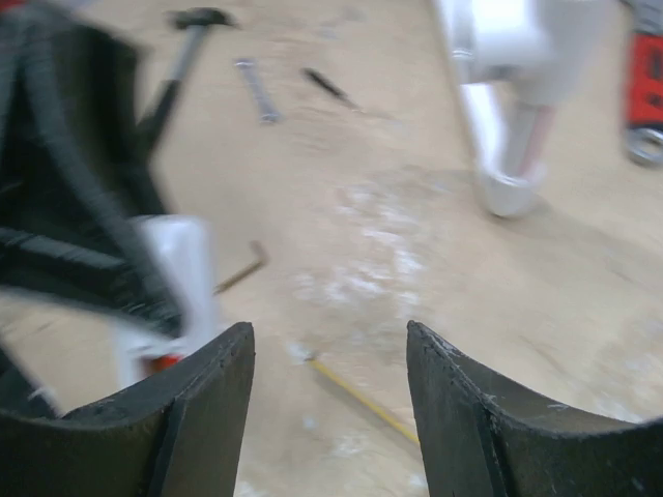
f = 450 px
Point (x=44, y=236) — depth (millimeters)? around 167 millimeters
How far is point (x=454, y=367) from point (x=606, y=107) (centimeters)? around 35.5 centimeters
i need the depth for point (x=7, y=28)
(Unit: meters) around 0.137 meters
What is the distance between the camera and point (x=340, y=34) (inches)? around 18.1 inches
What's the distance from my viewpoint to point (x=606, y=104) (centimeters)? around 36.2 centimeters
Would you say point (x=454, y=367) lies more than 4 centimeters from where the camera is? yes
